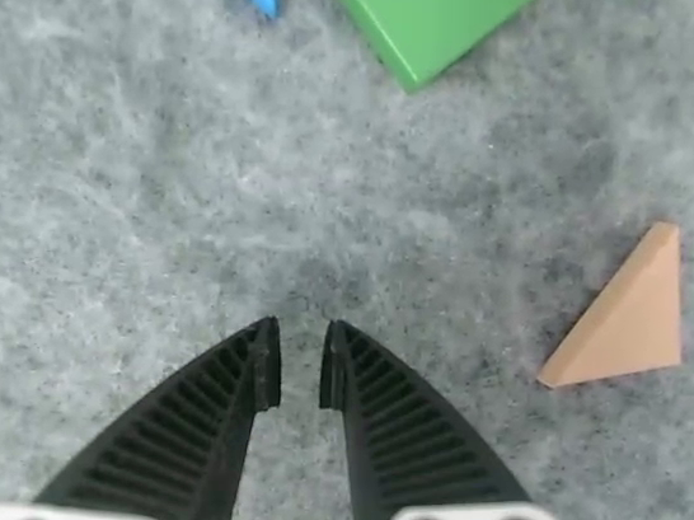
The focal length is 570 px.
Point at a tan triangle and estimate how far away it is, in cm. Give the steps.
Position in the image: (622, 315)
Endpoints: (597, 295), (680, 360)
Size in the image = sqrt((680 - 597)^2 + (360 - 295)^2) = 105 px
Physical size: about 2.5 cm
Depth = focal length * physical size / size in the image = 570 * 2.5 / 105 = 13.6 cm
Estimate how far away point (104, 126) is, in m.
0.127
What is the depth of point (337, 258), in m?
0.136
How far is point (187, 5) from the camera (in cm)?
12.7
